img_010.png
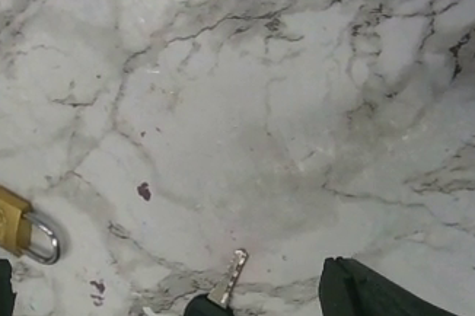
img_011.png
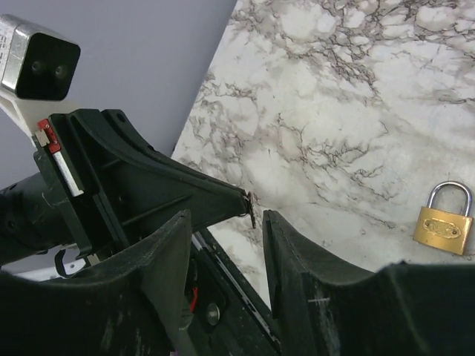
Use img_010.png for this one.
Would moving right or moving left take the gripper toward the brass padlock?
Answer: left
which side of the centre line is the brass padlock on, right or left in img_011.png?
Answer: right
